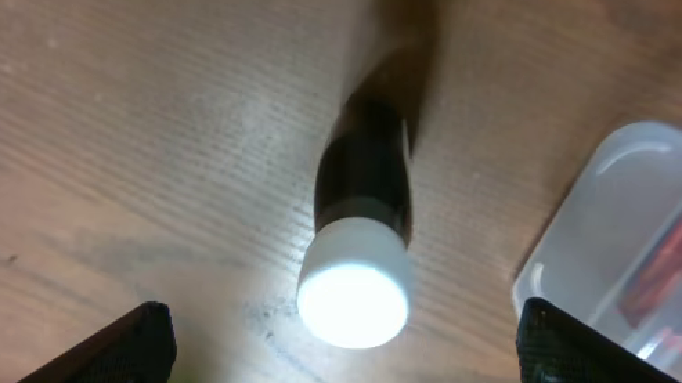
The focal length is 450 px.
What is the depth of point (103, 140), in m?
0.230
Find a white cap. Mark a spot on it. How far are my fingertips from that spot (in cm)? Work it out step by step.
Where the fingertips would meet: at (329, 324), depth ≈ 9.5 cm
White cap: at (353, 291), depth ≈ 11.0 cm
Ahead = object depth - fingertip depth = 11.0 - 9.5 = 1.5 cm
Right of the fingertips ≈ 0.6 cm
Down from the fingertips ≈ -0.3 cm
Distance = √(ahead² + right² + down²) = √(1.5² + 0.6² + (-0.3)²) = 1.6 cm
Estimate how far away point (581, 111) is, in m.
0.196
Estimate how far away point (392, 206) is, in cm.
13.4
